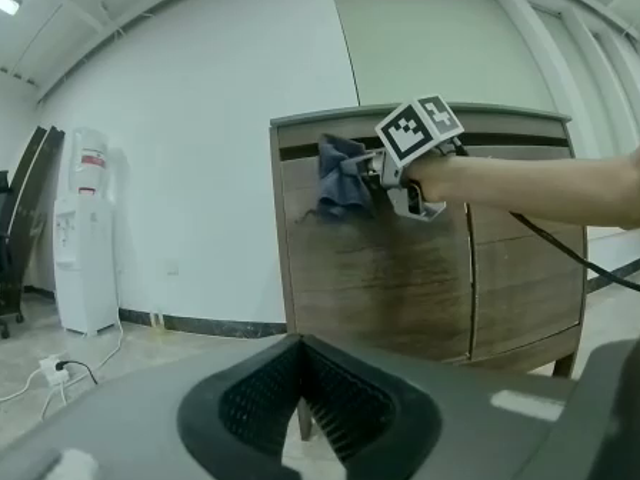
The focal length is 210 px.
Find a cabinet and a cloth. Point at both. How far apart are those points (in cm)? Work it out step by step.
Cabinet: pixel (437, 286), depth ≈ 36.1 cm
Cloth: pixel (340, 179), depth ≈ 36.9 cm
Offset in the image plane ≈ 27.6 cm
Depth offset = 36.9 - 36.1 = 0.8 cm
Total distance = √(offset in the image plane² + depth offset²) = √(27.6² + 0.8²) = 27.6 cm
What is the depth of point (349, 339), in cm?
38.8
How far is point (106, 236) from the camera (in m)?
1.103
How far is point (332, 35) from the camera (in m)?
0.955
